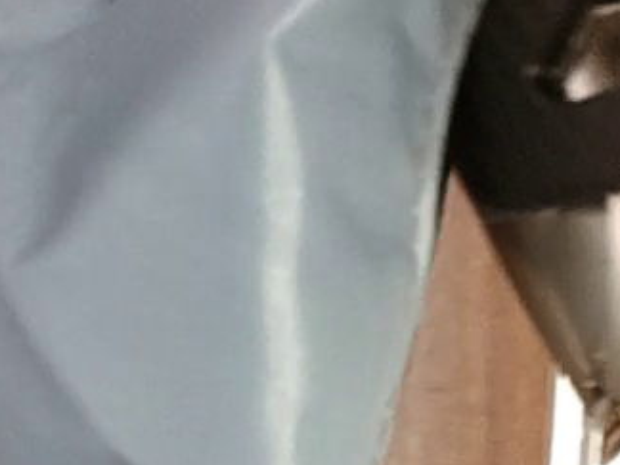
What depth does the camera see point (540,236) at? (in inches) approx. 3.2 in
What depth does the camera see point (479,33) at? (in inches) approx. 2.8 in
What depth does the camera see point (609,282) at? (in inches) approx. 3.0 in
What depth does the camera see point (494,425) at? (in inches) approx. 6.4 in
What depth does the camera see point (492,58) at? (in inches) approx. 2.8 in
